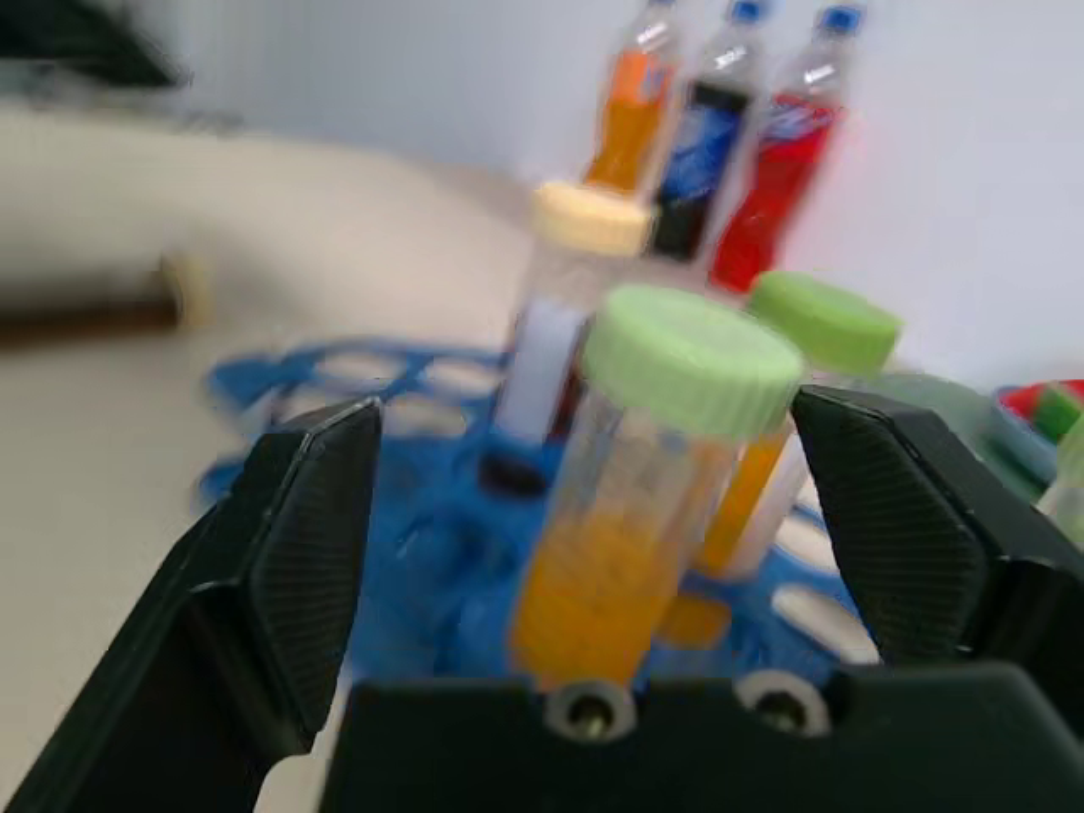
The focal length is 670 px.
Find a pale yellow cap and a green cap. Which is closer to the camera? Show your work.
Pale yellow cap: at (581, 219), depth ≈ 17.2 cm
Green cap: at (668, 354), depth ≈ 9.3 cm
Compare the depths: 9.3 < 17.2
Closer: green cap
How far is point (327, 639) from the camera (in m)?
0.077
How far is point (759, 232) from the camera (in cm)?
60.3
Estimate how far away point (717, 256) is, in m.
0.634
